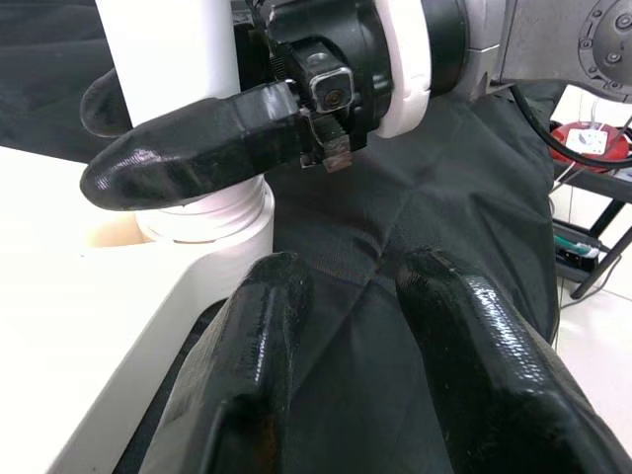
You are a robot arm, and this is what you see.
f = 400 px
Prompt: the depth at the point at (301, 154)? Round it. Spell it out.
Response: eleven centimetres

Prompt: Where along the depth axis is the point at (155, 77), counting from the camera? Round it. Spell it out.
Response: eleven centimetres

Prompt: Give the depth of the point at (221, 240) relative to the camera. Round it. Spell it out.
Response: fourteen centimetres

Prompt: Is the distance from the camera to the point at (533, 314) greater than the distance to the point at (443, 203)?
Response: no

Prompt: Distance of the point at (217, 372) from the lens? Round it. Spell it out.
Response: six centimetres

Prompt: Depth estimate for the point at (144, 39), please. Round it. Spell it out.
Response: ten centimetres

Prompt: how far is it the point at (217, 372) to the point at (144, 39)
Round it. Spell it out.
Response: nine centimetres

